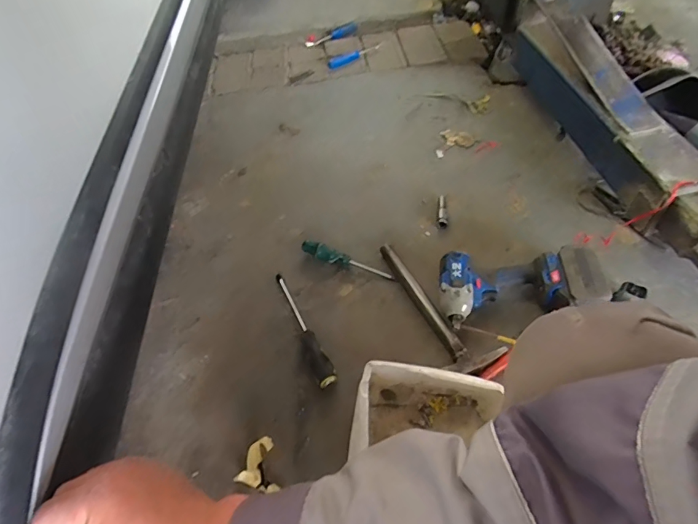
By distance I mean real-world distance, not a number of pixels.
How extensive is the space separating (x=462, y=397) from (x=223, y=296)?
1.520 feet

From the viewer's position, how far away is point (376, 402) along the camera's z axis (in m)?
0.67

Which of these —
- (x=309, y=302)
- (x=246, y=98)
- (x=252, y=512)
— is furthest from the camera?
(x=246, y=98)

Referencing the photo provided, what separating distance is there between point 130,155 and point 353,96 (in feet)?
2.69

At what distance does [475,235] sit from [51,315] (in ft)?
2.31

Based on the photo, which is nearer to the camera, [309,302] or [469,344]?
[469,344]

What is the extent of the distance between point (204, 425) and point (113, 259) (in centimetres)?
37.3

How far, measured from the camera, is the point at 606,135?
79.8 cm

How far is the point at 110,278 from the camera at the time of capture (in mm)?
400

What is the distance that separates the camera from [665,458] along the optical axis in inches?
7.08

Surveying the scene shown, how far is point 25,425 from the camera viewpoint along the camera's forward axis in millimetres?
302

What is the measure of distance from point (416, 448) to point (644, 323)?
16.5cm

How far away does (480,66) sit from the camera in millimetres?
1217

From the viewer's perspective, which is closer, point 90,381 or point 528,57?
point 90,381

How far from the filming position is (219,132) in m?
1.14

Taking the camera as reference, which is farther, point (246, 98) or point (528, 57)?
point (246, 98)

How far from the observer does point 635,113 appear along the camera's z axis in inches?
30.27

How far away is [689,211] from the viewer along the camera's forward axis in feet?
2.17

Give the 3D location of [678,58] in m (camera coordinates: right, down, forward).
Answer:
(0.780, -0.482, 1.058)

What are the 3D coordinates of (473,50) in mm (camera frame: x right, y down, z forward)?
(348, -593, 1249)

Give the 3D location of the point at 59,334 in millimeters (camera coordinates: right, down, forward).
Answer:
(-222, 55, 342)

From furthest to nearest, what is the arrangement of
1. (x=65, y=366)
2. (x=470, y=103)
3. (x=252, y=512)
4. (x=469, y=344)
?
(x=470, y=103) > (x=469, y=344) > (x=65, y=366) > (x=252, y=512)

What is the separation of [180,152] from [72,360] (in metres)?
0.33
